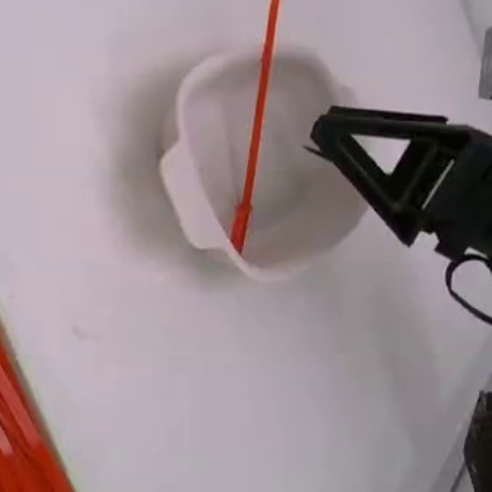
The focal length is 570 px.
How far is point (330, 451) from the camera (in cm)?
41.9
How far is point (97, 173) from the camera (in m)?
0.327
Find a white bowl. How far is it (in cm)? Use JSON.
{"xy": [305, 206], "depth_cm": 44.9}
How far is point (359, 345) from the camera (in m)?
0.473
